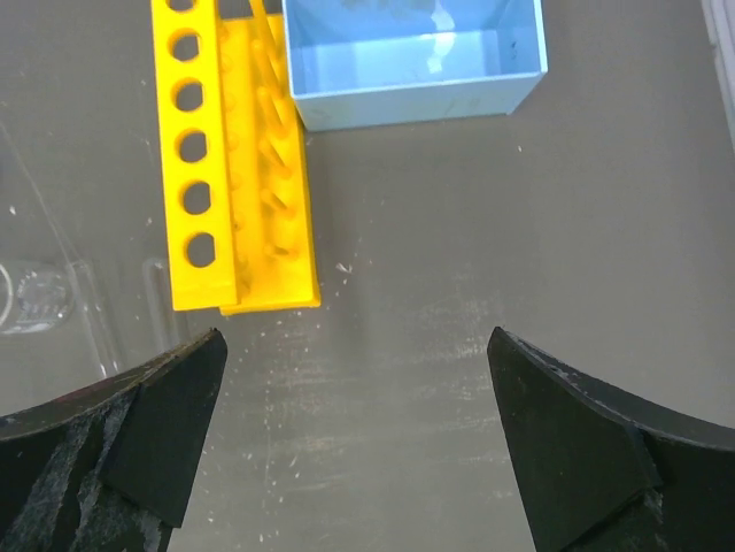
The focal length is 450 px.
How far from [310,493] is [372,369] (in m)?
0.107

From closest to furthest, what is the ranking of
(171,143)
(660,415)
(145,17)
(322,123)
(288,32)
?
1. (660,415)
2. (171,143)
3. (288,32)
4. (322,123)
5. (145,17)

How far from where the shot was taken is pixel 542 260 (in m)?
0.356

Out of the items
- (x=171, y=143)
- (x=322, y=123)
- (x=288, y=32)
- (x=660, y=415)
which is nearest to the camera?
(x=660, y=415)

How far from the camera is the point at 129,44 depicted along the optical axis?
37.0cm

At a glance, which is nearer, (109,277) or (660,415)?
(660,415)

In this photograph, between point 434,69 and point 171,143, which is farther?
point 434,69

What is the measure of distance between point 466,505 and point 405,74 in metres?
0.343

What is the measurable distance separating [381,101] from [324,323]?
17.0 cm

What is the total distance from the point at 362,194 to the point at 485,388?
18.0cm

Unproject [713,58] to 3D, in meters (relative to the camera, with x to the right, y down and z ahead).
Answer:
(0.284, -0.181, 0.365)

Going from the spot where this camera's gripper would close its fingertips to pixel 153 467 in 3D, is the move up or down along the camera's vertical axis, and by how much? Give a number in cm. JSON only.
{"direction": "down", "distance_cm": 2.1}

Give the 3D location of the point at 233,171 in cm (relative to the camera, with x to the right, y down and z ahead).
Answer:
(-9.6, -7.7, 32.1)

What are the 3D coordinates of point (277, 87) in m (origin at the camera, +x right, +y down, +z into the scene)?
(-0.068, -0.145, 0.339)

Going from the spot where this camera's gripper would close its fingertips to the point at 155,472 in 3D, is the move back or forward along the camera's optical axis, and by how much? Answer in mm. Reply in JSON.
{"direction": "back", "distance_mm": 49}

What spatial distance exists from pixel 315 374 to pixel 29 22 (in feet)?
1.236

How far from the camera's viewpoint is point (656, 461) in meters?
0.066

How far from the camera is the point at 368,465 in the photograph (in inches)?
13.71

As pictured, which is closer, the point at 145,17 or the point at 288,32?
the point at 288,32

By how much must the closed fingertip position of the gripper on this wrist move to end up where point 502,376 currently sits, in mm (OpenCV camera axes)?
(45, 9, -12)

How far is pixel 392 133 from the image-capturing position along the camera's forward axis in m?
0.363

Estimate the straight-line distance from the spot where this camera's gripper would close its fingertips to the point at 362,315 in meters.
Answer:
0.206

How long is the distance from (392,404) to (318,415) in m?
0.058

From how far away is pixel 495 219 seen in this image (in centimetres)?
35.8

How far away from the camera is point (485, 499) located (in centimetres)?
34.6

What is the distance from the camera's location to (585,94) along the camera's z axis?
0.363 meters

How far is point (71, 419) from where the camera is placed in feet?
0.249
